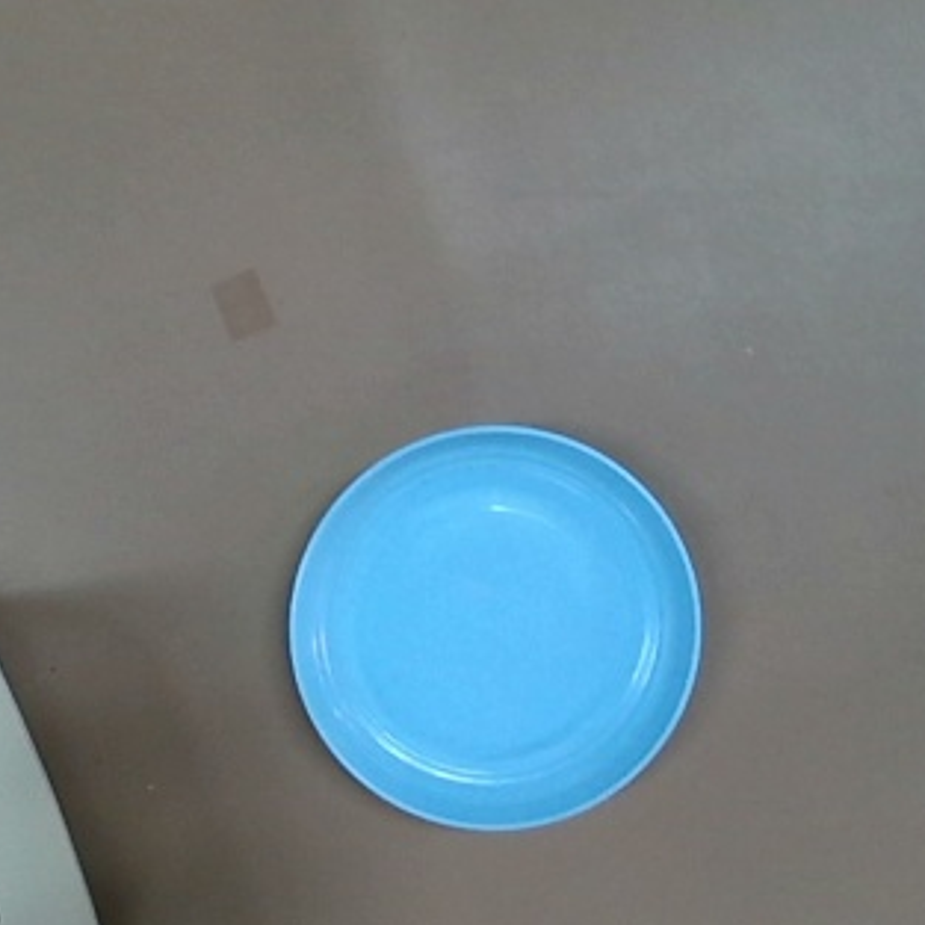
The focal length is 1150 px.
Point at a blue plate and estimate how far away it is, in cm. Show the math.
Pixel: (497, 586)
Opposite edges: (291, 627), (698, 627)
Apparent size = 698 - 291 = 407 px
True size ≈ 19.8 cm
Depth = focal length · true size / apparent size = 1150 · 19.8 / 407 = 55.9 cm
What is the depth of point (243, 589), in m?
0.582
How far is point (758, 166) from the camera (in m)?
0.549
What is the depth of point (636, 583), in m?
0.560
